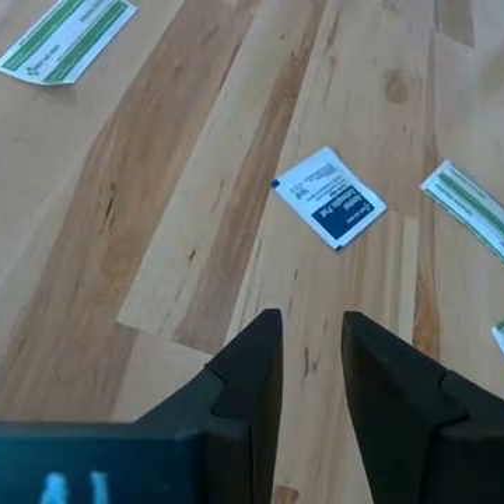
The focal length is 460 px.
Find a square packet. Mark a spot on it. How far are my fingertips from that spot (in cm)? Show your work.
Where the fingertips would meet: at (321, 335), depth ≈ 11.0 cm
Square packet: at (331, 199), depth ≈ 24.7 cm
Ahead = object depth - fingertip depth = 24.7 - 11.0 = 13.7 cm
Right of the fingertips ≈ 1.8 cm
Down from the fingertips ≈ -5.0 cm
Total distance = √(ahead² + right² + down²) = √(13.7² + 1.8² + (-5.0)²) = 14.7 cm
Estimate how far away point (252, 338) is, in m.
0.087
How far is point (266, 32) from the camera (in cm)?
29.9
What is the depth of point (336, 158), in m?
0.263
